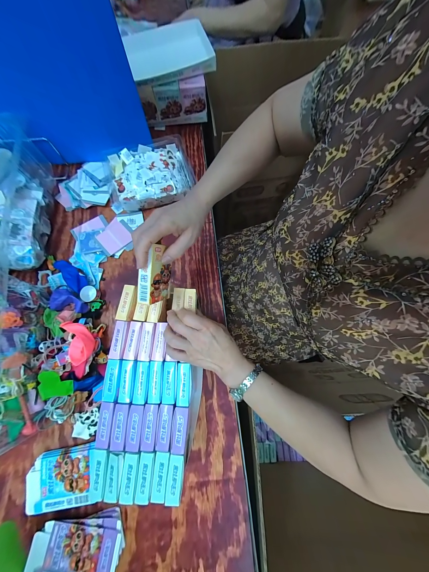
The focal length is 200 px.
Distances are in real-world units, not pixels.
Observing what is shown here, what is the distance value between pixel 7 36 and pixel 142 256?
0.51m

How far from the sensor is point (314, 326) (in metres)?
0.24

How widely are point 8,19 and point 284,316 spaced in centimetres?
71.2

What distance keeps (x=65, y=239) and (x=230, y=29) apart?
934 millimetres

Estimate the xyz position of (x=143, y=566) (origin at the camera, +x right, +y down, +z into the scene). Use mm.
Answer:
(-126, 496, 353)

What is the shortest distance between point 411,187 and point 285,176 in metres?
0.71

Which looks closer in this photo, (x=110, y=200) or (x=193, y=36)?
(x=110, y=200)

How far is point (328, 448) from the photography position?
251mm

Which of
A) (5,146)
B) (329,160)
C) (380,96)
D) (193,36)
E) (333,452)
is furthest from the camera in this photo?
(193,36)

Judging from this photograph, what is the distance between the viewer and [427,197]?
148 millimetres

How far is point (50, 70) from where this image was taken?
17.14 inches

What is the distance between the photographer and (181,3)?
1.09m

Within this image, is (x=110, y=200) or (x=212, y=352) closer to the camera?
(x=212, y=352)

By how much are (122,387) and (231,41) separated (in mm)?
1159

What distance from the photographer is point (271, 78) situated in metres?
0.82

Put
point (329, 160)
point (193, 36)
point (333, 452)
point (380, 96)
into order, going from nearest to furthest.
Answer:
point (380, 96), point (329, 160), point (333, 452), point (193, 36)

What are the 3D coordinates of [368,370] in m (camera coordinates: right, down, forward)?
(0.156, 0.086, 0.203)

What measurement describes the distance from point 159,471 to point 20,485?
11.83 inches

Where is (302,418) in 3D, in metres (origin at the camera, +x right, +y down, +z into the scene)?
(0.120, 0.179, 0.271)

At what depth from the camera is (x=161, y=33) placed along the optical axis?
57.3 cm

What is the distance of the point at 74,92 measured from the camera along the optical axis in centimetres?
49.9

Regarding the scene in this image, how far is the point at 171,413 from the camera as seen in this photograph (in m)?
0.33

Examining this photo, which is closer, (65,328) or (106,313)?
(65,328)
